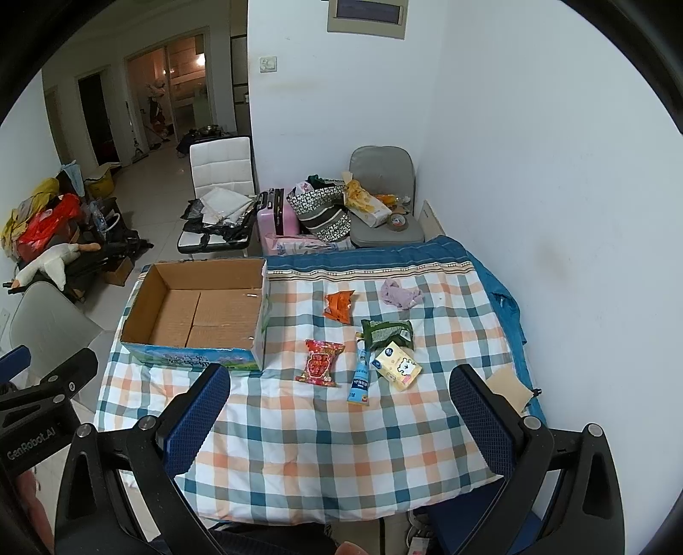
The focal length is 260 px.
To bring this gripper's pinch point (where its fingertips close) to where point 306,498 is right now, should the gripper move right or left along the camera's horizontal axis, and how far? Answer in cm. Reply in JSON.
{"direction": "left", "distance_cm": 6.3}

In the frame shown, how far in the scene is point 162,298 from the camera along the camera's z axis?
617 millimetres

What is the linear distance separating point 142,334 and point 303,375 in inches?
16.36

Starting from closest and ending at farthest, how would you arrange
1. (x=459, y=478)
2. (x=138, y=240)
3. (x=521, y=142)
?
1. (x=459, y=478)
2. (x=521, y=142)
3. (x=138, y=240)

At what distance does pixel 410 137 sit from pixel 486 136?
648 millimetres

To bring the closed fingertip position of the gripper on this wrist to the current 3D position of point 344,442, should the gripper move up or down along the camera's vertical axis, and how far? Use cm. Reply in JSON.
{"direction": "down", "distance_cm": 26.0}

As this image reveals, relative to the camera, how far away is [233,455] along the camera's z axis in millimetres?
404

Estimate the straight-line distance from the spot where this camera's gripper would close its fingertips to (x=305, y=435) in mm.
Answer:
414

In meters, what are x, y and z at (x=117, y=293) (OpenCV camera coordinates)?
(-1.679, 0.031, 1.460)

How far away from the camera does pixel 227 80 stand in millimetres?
2614

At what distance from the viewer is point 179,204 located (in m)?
2.195

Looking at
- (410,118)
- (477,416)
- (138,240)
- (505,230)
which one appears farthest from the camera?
(138,240)

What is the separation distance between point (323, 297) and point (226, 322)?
0.254 metres

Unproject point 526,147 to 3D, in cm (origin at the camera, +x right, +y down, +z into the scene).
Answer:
(53.1, -40.2, 52.4)

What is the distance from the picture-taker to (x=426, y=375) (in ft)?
1.835

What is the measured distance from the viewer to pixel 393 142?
1289mm

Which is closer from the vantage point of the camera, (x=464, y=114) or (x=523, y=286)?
(x=523, y=286)

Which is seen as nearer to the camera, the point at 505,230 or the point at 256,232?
the point at 505,230

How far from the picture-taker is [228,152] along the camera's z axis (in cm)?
124.6

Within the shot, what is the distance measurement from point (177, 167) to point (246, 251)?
2.507 m

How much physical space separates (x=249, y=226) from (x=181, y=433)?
1327 millimetres

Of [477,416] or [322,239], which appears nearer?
[477,416]

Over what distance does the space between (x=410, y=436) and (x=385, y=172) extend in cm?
133.4

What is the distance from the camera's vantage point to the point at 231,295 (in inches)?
25.71

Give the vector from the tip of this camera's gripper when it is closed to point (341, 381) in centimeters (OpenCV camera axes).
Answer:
(0.2, 15.6, 40.4)

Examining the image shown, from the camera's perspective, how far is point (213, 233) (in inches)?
49.44

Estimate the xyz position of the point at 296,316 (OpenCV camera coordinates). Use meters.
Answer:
(-0.103, 0.064, 0.629)
